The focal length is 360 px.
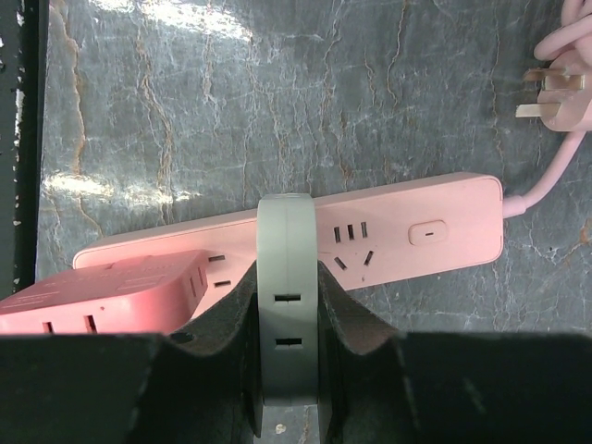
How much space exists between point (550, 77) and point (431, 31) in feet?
0.192

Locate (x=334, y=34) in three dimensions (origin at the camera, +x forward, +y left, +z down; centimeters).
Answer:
(17.1, -1.9, -8.9)

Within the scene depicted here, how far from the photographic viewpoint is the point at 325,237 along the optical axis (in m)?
0.167

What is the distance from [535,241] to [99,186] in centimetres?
23.9

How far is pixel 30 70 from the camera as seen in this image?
0.546ft

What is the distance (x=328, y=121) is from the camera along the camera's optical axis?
181 millimetres

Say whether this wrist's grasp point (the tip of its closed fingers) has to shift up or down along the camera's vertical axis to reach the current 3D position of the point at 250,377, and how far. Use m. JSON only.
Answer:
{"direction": "down", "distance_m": 0.021}

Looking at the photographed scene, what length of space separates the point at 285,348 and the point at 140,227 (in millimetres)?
120

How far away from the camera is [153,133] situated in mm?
177

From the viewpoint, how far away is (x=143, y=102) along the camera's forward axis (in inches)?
6.80

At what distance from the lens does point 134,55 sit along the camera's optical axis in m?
0.167

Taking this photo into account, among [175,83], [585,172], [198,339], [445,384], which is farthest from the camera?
[585,172]

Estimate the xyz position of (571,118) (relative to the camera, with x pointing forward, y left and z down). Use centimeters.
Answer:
(16.5, -12.7, -4.8)

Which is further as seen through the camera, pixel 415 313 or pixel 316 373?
pixel 415 313

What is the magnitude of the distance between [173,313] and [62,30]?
0.142 m

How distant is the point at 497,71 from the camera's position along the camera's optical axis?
7.09 inches

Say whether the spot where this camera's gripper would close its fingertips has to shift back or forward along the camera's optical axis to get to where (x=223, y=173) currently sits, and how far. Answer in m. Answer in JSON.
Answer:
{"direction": "forward", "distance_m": 0.035}

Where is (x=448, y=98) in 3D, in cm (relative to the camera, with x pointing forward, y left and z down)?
(18.2, -7.8, -6.3)

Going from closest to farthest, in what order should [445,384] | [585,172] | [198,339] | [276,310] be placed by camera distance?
1. [445,384]
2. [198,339]
3. [276,310]
4. [585,172]

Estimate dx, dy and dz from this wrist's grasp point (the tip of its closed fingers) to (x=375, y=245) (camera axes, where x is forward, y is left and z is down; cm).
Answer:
(2.1, -4.0, -1.0)

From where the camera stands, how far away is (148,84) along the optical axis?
17.1 cm

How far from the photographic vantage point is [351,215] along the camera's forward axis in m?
0.165

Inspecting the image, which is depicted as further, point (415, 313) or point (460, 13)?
point (415, 313)

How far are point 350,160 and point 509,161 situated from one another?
3.41 inches

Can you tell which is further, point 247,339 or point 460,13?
point 460,13

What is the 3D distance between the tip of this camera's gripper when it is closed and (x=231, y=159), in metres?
0.069

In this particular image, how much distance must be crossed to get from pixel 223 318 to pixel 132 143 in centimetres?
12.4
